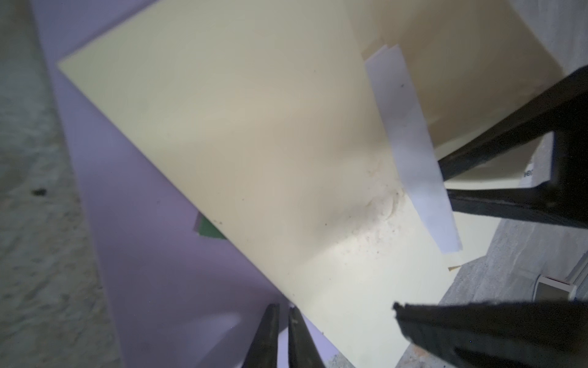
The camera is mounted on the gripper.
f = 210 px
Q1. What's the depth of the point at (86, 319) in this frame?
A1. It's 68 millimetres away.

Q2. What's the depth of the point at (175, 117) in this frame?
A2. It's 68 millimetres away.

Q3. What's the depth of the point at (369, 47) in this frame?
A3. It's 93 millimetres away.

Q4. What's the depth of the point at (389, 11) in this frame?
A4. It's 91 millimetres away.

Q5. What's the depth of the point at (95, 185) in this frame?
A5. It's 64 millimetres away.

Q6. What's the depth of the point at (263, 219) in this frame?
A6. It's 85 millimetres away.

